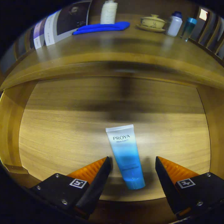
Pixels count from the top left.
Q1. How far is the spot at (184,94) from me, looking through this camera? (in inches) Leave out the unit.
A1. 8

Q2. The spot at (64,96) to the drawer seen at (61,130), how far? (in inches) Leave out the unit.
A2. 3

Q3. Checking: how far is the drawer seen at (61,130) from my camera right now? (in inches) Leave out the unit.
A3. 7

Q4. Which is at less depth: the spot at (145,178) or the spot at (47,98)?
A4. spot at (145,178)

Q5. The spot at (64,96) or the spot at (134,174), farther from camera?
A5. spot at (64,96)

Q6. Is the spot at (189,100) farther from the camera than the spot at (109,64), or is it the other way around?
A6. spot at (189,100)

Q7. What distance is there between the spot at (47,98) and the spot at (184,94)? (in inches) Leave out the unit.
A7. 13

